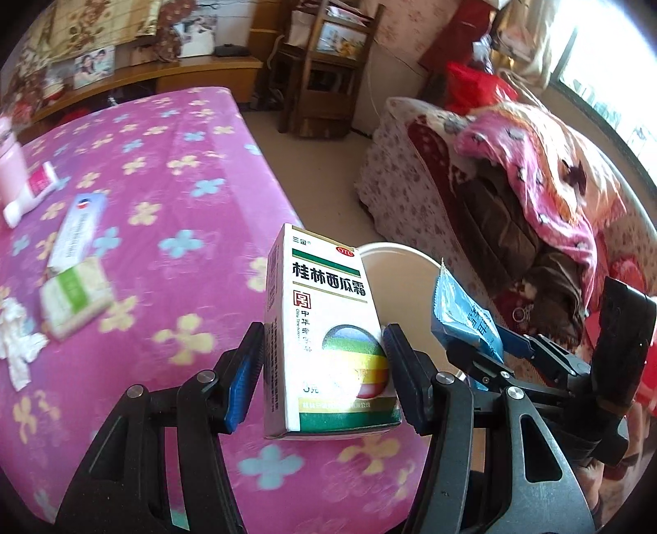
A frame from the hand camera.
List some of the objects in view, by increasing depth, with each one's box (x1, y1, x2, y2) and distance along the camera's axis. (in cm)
- white trash bin: [358, 242, 464, 379]; 46.5 cm
- red plastic bag: [445, 62, 518, 115]; 62.8 cm
- floral sofa: [355, 97, 657, 520]; 70.3 cm
- wooden chair: [270, 0, 385, 138]; 112.9 cm

